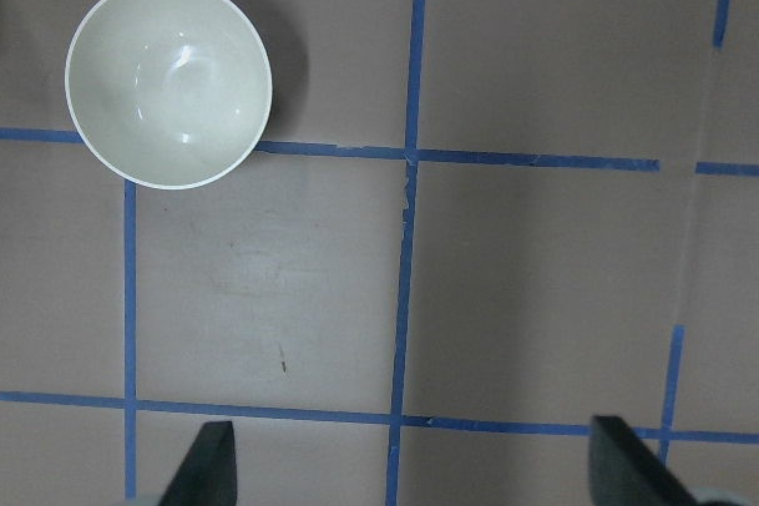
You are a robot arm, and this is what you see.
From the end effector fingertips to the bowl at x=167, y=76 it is 407 millimetres.
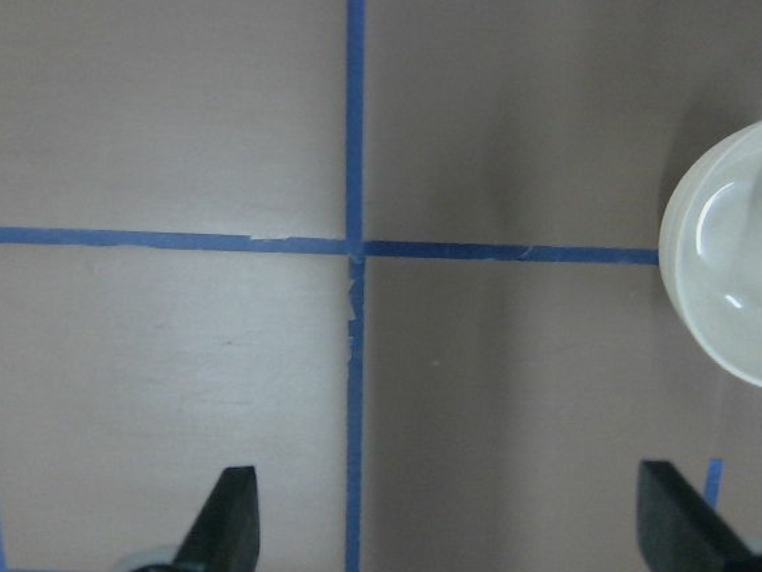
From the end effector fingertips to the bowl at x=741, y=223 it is 368 millimetres.
